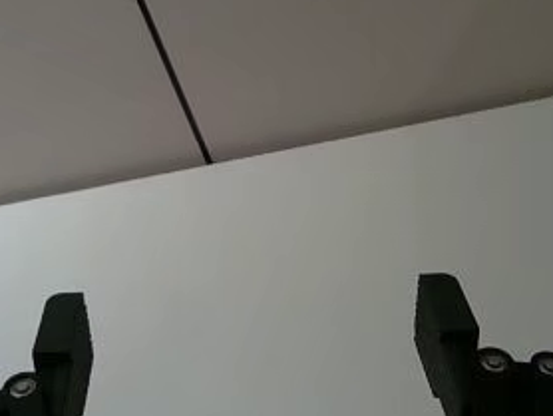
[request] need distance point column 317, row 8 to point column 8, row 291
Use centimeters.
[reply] 25.9
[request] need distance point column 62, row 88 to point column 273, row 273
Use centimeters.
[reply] 18.4
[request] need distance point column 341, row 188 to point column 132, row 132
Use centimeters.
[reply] 14.6
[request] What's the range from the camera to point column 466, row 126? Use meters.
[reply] 0.486
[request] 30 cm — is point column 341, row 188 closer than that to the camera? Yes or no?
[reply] No
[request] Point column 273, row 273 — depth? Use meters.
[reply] 0.447
